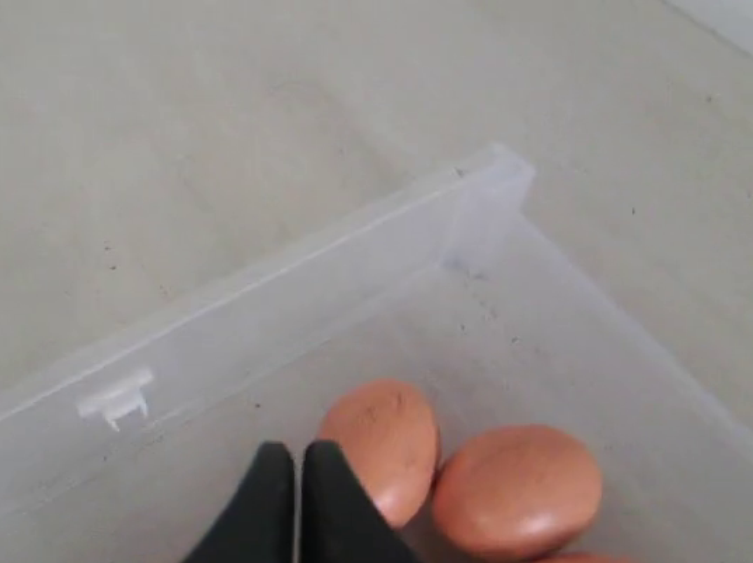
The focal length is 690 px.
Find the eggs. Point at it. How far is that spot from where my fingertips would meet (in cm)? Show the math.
Where the fingertips would meet: at (300, 490), depth ≈ 12.0 cm
Eggs: at (516, 489), depth ≈ 22.5 cm
Forward = object depth - fingertip depth = 22.5 - 12.0 = 10.5 cm
Right of the fingertips ≈ 7.0 cm
Down from the fingertips ≈ 2.7 cm
Straight-line distance = √(forward² + right² + down²) = √(10.5² + 7.0² + 2.7²) = 12.9 cm
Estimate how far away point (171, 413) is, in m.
0.28
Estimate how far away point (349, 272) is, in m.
0.28
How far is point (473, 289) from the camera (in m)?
0.33
